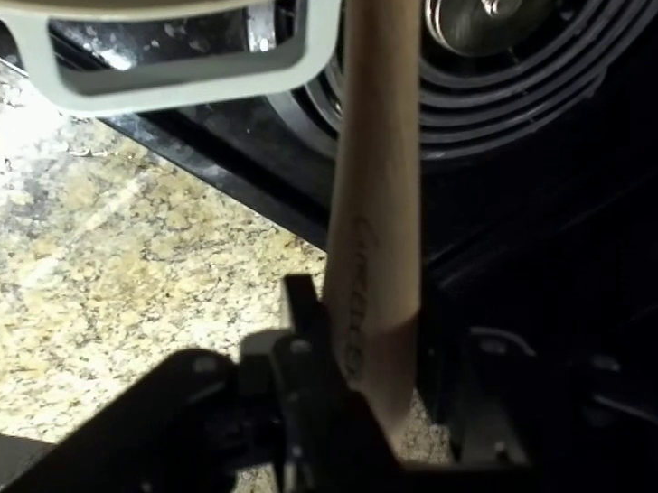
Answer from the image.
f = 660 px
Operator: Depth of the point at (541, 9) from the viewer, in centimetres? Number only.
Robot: 32.1
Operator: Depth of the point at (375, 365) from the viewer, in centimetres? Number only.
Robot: 14.6
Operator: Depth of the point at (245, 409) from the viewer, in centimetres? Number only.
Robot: 11.7
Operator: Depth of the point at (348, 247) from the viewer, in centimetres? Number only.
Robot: 14.9
